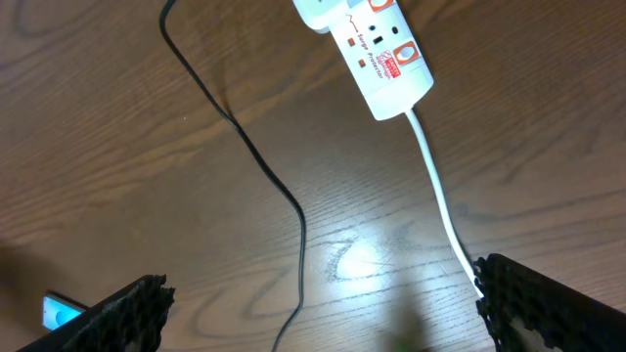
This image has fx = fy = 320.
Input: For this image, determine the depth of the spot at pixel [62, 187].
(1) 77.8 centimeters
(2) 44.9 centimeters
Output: 2
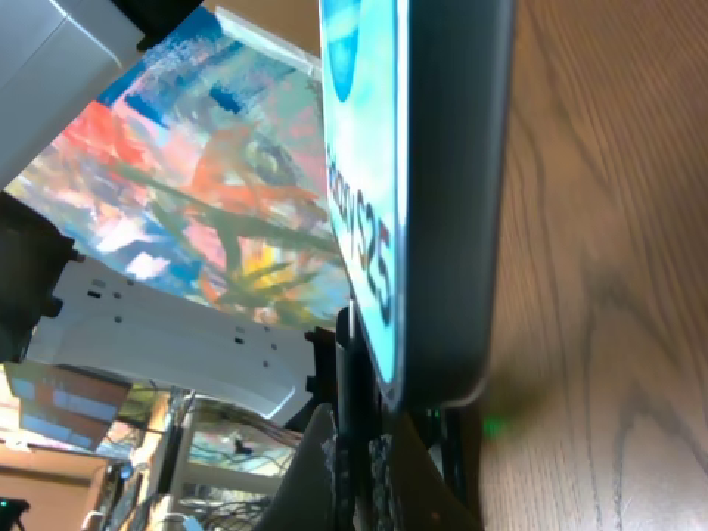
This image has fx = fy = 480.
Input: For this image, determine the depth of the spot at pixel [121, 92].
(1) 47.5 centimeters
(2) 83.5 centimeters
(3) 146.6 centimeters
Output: 2
